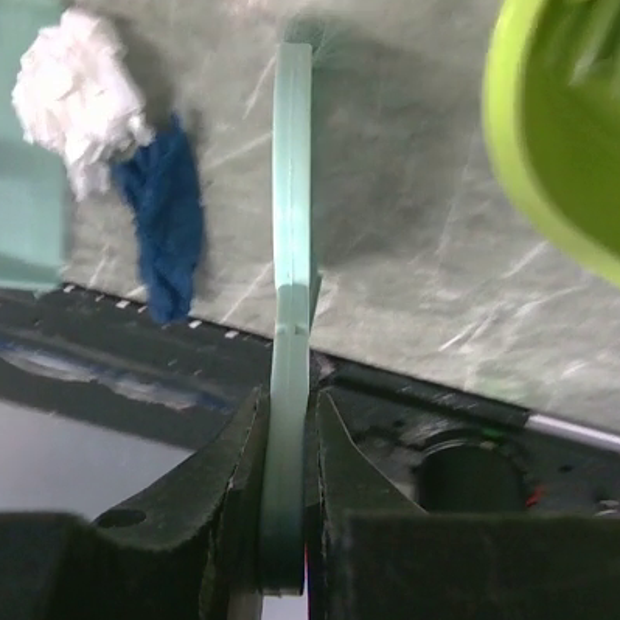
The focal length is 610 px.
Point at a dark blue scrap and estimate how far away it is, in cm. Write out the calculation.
Pixel: (157, 182)
Edges: (146, 146), (190, 301)
Size in pixels = √((190 - 146)² + (301 - 146)²) = 161 px
True size ≈ 7.7 cm
Depth = focal length · true size / size in pixels = 610 · 7.7 / 161 = 29.2 cm
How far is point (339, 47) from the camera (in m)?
0.232
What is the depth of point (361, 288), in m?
0.304
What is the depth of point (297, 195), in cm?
16.0
